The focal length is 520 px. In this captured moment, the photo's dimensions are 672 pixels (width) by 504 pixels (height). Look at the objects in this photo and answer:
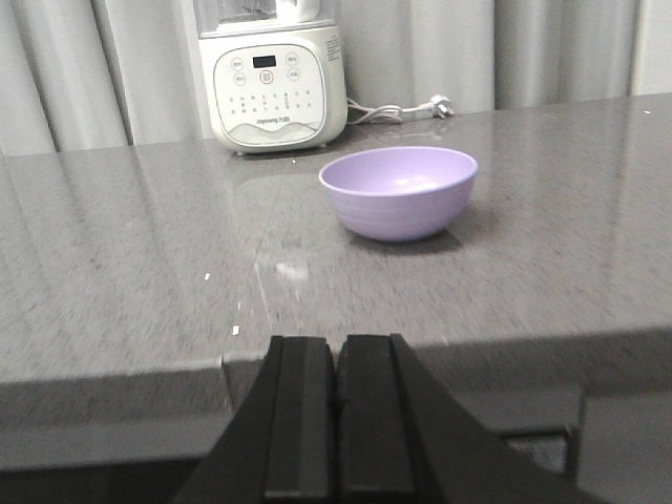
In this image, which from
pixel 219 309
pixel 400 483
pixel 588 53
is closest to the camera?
pixel 400 483

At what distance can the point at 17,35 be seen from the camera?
2.867 ft

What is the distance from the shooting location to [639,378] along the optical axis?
0.327m

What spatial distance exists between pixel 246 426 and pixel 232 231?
0.437 metres

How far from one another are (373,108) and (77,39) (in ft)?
1.638

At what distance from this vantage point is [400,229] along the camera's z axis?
1.354 ft

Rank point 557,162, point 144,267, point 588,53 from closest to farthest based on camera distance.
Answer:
point 144,267
point 557,162
point 588,53

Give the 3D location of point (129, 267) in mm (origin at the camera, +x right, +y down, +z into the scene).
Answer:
(-182, 27, 459)

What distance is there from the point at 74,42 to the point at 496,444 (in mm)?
977

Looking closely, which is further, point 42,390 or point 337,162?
point 337,162

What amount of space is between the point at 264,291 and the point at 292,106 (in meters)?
0.384

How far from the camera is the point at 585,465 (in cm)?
36.2

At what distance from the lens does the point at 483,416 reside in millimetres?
340

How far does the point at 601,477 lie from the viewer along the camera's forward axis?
0.365m

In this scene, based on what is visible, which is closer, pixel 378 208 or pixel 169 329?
pixel 169 329

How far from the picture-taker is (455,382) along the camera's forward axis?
0.326 m

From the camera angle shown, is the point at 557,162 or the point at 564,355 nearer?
the point at 564,355

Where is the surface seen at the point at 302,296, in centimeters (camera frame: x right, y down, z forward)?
(-2.5, 4.4, 37.8)

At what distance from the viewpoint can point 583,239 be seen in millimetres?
418

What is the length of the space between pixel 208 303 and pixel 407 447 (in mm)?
322

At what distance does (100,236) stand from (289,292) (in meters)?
0.255

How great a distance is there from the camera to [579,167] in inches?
22.86

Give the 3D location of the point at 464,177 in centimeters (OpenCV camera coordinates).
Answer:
(9.8, -4.5, 40.5)
